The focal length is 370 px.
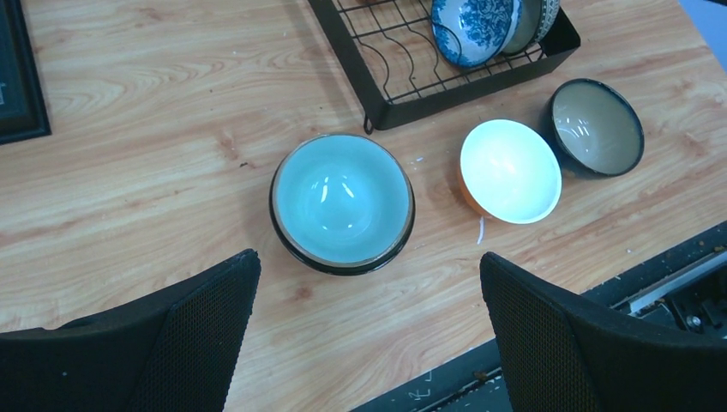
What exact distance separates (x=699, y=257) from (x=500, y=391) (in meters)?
0.349

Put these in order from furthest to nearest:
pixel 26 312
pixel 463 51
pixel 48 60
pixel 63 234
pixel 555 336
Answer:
pixel 463 51
pixel 48 60
pixel 63 234
pixel 26 312
pixel 555 336

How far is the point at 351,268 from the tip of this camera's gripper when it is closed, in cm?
16.0

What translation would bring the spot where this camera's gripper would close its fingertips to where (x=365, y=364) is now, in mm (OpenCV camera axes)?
(-3, 129, 204)

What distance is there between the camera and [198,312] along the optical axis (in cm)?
9.7

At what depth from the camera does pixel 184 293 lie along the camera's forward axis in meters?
0.096

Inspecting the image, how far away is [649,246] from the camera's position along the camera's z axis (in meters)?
0.468

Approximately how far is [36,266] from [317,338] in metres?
0.252

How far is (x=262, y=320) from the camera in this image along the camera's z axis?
344 mm

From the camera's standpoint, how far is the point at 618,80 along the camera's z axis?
0.543 metres

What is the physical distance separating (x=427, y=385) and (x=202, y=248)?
0.839 feet

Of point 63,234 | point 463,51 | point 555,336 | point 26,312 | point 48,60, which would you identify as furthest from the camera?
point 463,51

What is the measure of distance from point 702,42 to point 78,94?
0.900 metres

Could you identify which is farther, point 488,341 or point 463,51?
point 463,51

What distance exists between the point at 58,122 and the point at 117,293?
17.9cm

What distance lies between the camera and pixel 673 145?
20.83 inches

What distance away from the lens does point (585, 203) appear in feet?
1.523

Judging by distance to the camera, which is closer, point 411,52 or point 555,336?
point 555,336

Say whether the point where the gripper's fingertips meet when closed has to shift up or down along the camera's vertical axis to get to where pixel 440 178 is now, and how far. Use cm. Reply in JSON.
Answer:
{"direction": "up", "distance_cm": 5.5}

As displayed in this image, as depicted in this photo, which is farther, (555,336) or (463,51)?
(463,51)

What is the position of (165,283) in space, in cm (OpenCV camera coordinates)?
(-18.7, 6.7, 33.5)

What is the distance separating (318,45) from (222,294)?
401 millimetres

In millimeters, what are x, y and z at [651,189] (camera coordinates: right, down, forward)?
(381, -28, 496)

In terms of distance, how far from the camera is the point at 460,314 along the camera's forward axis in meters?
0.388

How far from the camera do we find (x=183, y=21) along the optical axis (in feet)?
1.358

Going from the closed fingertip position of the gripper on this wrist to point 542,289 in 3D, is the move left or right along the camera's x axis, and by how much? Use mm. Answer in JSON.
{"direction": "right", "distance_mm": 47}

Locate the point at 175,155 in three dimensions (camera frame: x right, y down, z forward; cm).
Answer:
(-19.6, -5.4, 37.0)
